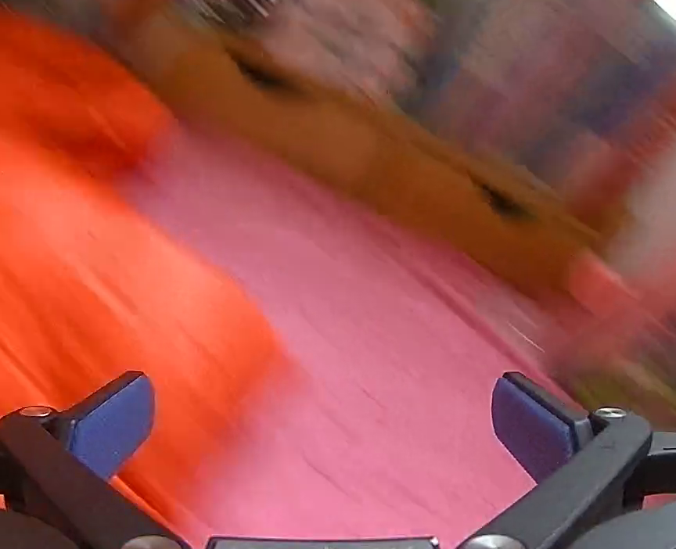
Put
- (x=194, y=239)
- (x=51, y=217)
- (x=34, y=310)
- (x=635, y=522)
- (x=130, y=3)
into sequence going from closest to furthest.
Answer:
(x=635, y=522), (x=34, y=310), (x=51, y=217), (x=194, y=239), (x=130, y=3)

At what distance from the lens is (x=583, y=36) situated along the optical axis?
469mm

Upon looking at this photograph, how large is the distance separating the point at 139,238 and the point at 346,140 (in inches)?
10.08

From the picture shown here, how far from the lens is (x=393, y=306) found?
0.427 m

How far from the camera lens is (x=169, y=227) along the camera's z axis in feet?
1.215

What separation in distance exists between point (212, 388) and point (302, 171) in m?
0.299

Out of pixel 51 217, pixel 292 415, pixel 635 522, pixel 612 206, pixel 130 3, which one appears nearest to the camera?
pixel 635 522

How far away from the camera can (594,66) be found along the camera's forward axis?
0.486 meters

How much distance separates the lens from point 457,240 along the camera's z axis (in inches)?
20.73

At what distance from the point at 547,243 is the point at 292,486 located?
1.209ft

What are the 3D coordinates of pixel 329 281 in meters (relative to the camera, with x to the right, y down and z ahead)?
(-0.006, 0.005, 0.412)

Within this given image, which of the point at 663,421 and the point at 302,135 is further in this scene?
the point at 302,135

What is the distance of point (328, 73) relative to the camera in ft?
1.525

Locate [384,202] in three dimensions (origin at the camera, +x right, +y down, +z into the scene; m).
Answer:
(0.041, -0.063, 0.515)

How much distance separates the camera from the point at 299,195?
485mm

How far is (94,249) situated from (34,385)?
0.077m

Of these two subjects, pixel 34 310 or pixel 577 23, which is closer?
pixel 34 310

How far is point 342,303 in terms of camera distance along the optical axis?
1.307 ft

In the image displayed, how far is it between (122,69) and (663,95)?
498 mm

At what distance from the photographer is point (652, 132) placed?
50.9 centimetres

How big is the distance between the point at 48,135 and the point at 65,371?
16.4 cm

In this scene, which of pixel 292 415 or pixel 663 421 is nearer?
pixel 292 415

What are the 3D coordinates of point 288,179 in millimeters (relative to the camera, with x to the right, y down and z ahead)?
(-42, -81, 498)
